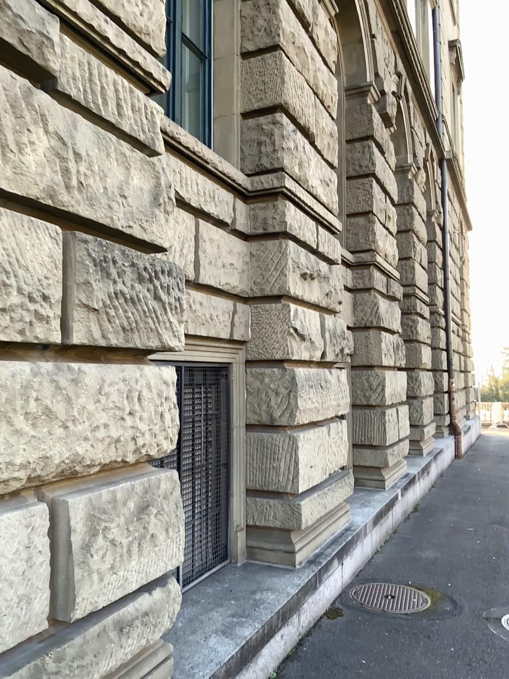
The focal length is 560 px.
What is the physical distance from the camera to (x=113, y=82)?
102 inches

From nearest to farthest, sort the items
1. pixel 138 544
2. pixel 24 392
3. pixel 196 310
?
pixel 24 392
pixel 138 544
pixel 196 310

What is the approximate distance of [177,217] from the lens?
3602mm

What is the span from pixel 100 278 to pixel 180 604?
7.09 feet

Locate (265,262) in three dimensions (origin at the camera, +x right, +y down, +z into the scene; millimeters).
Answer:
(93, -553, 4488)

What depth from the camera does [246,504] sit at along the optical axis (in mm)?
4363

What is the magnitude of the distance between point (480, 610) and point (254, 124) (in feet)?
13.5

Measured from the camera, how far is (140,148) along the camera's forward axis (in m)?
2.73

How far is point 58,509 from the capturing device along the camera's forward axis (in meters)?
2.03

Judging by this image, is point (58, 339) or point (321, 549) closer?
point (58, 339)

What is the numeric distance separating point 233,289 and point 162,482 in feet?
6.55

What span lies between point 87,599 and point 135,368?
0.93 meters

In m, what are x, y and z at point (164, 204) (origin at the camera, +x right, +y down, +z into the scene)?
(-0.45, -0.65, 2.88)

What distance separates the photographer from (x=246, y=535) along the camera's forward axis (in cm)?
438

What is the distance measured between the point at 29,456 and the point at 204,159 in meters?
2.70

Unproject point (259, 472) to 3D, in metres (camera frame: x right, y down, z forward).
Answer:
(0.05, 1.09, 4.38)

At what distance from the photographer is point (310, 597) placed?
13.3 feet

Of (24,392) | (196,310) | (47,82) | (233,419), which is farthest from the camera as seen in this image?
(233,419)

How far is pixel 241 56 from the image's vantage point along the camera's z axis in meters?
4.58

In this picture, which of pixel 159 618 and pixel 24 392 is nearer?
pixel 24 392

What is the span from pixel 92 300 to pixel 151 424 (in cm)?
67

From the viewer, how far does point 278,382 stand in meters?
4.41
